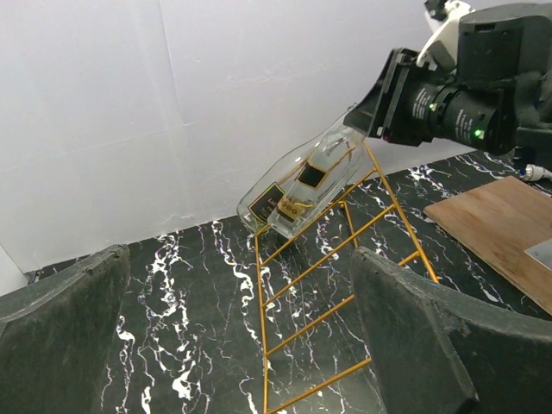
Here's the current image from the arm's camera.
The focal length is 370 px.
> Who's farther from the camera here, the point at (6, 366) or the point at (60, 147)?
A) the point at (60, 147)
B) the point at (6, 366)
A
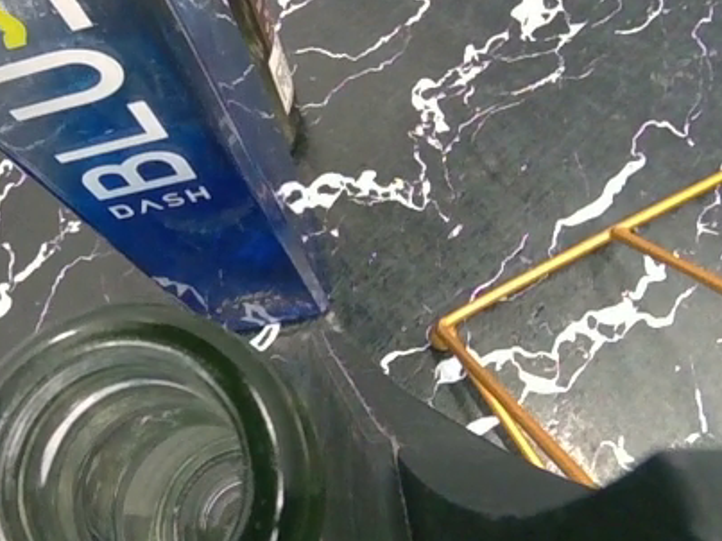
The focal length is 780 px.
> Who's farther from the camera here, the point at (88, 172) or the point at (147, 223)?
A) the point at (88, 172)
B) the point at (147, 223)
B
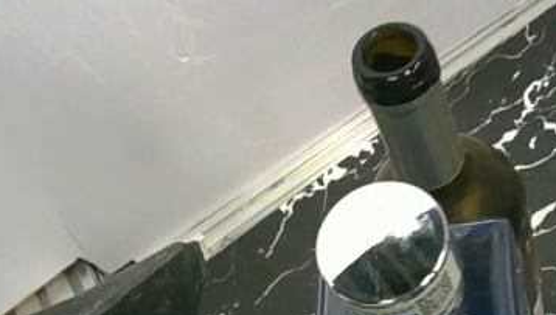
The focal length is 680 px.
> Who's farther from the camera here, the point at (241, 137) or the point at (458, 218)?
A) the point at (241, 137)
B) the point at (458, 218)
A
